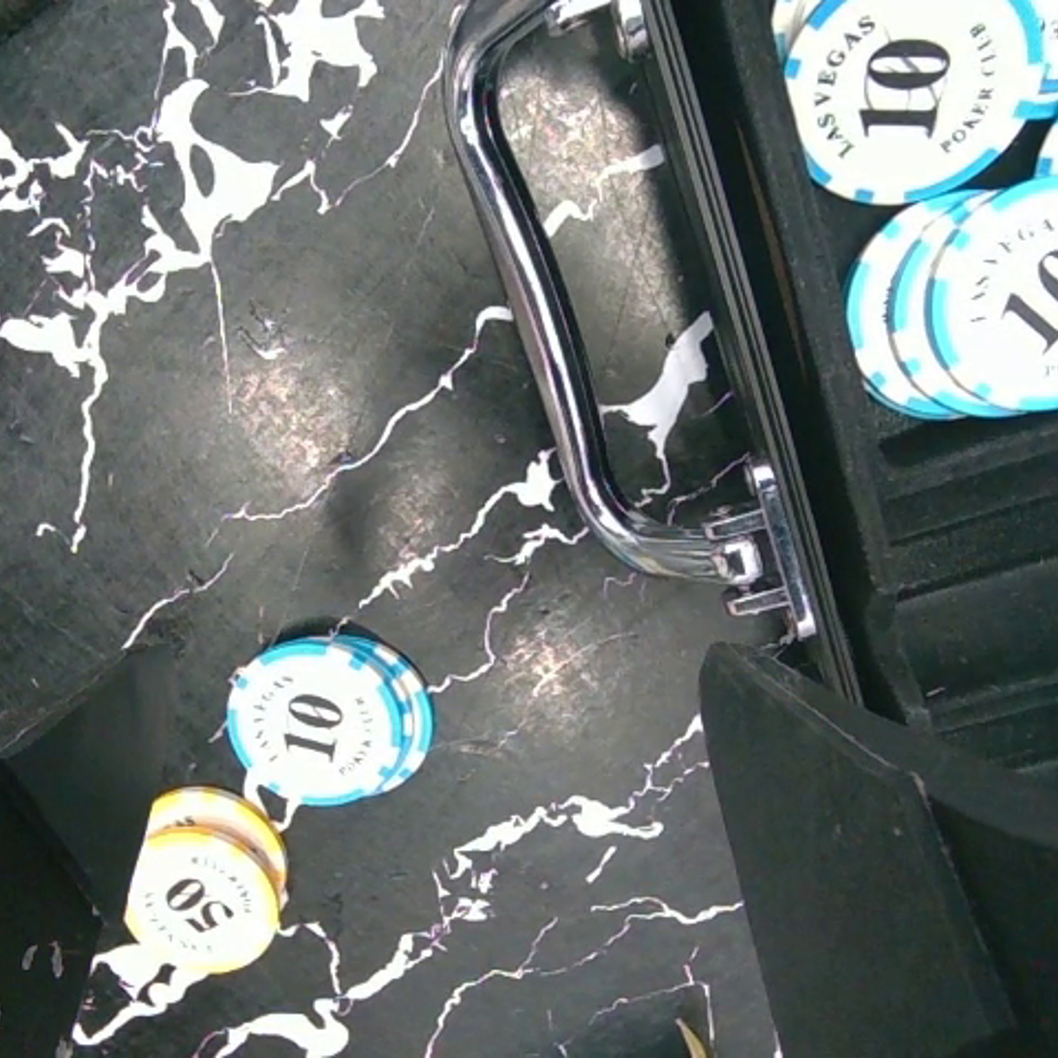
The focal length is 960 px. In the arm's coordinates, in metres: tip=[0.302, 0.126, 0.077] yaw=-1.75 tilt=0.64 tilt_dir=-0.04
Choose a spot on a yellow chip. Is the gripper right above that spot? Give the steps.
Yellow chip: at (201, 893)
Where the gripper would land: (465, 557)
Error right in the image ≈ -0.063 m
Error up in the image ≈ -0.084 m
Image right, in the arm's axes = (cos(yaw), sin(yaw)) = (cos(-1.75), sin(-1.75)) = (-0.178, -0.984)
Image up, in the arm's axes = (-sin(yaw), cos(yaw)) = (0.984, -0.178)
Move = error right · image right + error up · image up = -0.063 · (-0.178, -0.984) + (-0.084) · (0.984, -0.178) = (-0.071, 0.077) m
Target = tip + move = (0.302, 0.126) + (-0.071, 0.077) = (0.231, 0.203) m
Distance to move = √((-0.071)² + 0.077²) = 0.105 m
Lined up (within 0.02 m)? 0.105 ≥ 0.02, so no
